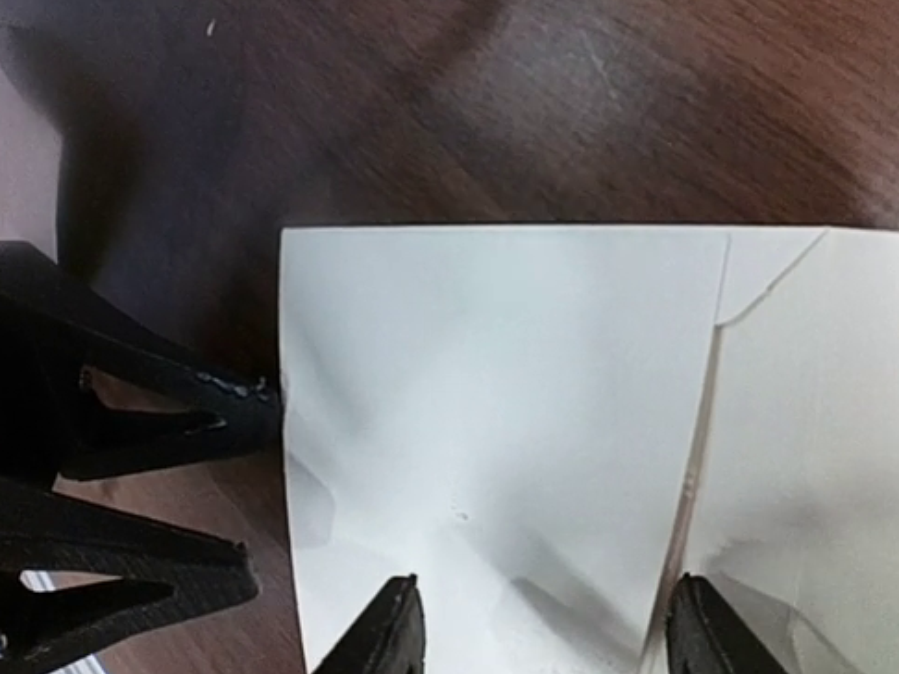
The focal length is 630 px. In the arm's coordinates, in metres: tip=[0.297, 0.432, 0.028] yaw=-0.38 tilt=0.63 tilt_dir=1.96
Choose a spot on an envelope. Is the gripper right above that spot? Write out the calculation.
Envelope: pixel (546, 419)
Where the gripper would land: (572, 586)
Gap right in the picture ~ -0.004 m
Gap up in the picture ~ 0.031 m
Picture right, in the arm's axes = (cos(yaw), sin(yaw)) = (cos(-0.38), sin(-0.38)) = (0.929, -0.371)
Picture up, in the arm's axes = (-sin(yaw), cos(yaw)) = (0.371, 0.929)
Move = gap right * picture right + gap up * picture up = -0.004 * (0.929, -0.371) + 0.031 * (0.371, 0.929) = (0.008, 0.030) m
New position = tip + move = (0.297, 0.432) + (0.008, 0.030) = (0.305, 0.462) m
Distance to move = sqrt(0.008**2 + 0.030**2) = 0.031 m
Lined up (within 0.02 m)? 0.031 >= 0.02, so no
